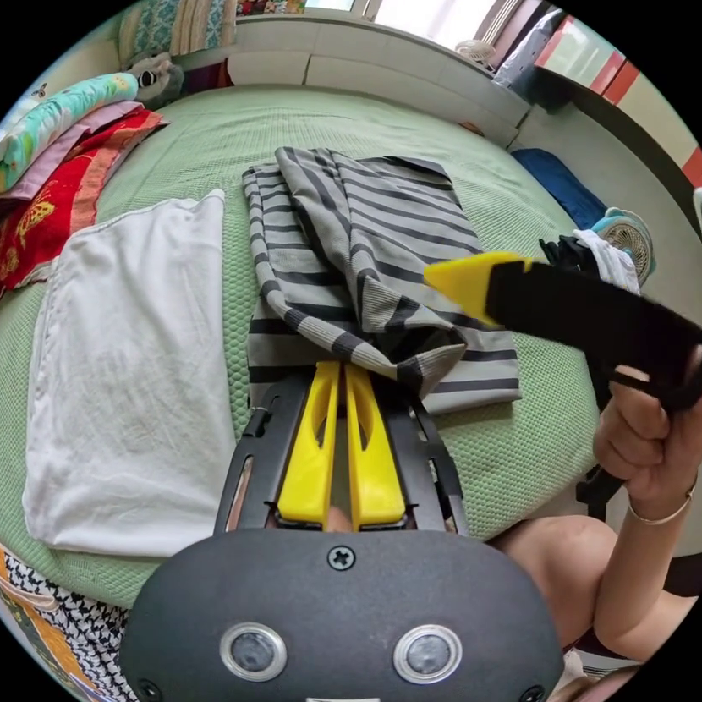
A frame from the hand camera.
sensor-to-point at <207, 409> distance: 15.1 centimetres
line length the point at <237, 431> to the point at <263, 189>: 26.9 centimetres
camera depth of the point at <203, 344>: 16.2 centimetres
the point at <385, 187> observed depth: 27.5 centimetres
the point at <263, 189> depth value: 24.2 centimetres
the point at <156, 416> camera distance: 14.3 centimetres
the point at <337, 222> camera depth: 21.0 centimetres
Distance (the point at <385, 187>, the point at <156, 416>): 35.3 centimetres
